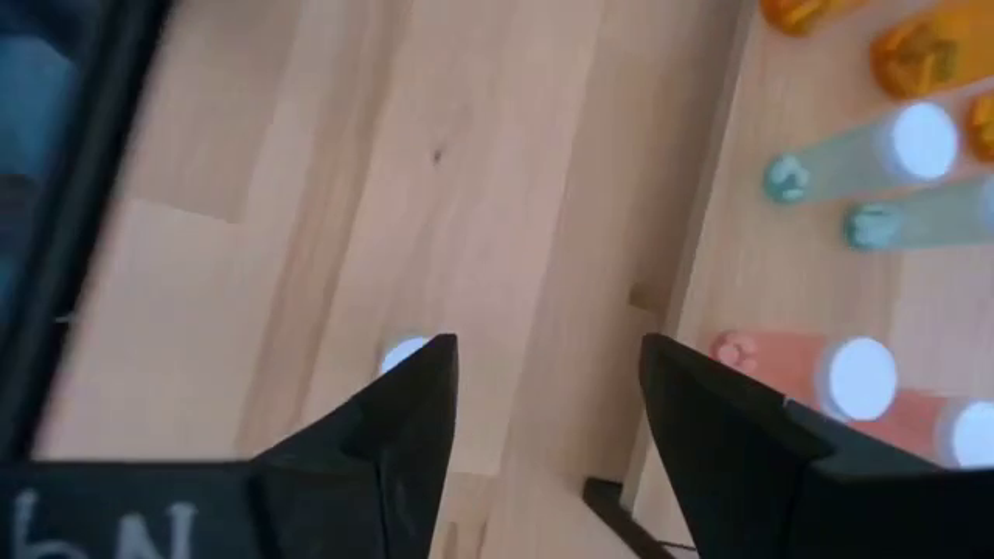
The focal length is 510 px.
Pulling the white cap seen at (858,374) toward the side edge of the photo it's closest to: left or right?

right

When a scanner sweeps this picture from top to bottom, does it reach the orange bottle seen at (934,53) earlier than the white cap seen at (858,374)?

yes

